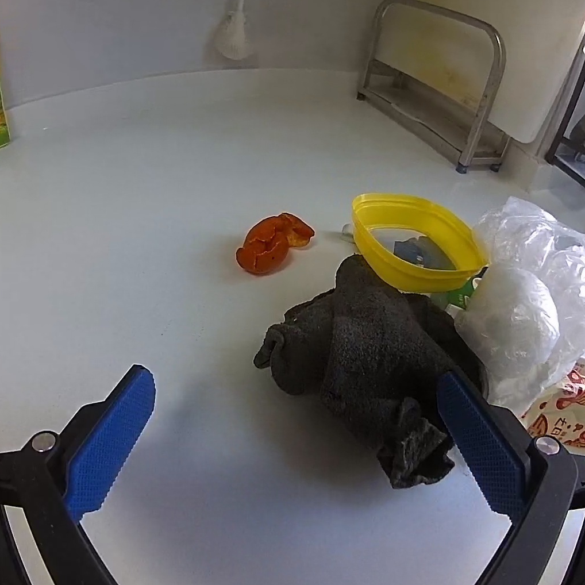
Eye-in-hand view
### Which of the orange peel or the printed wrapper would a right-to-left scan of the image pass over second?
The orange peel.

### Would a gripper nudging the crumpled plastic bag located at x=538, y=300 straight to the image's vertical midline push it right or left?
Left.

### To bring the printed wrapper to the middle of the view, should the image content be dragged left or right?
Left.

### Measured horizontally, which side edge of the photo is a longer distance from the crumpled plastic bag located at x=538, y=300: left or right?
Left.

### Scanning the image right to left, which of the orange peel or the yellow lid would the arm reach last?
The orange peel.

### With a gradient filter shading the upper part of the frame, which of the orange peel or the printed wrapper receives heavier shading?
The orange peel.

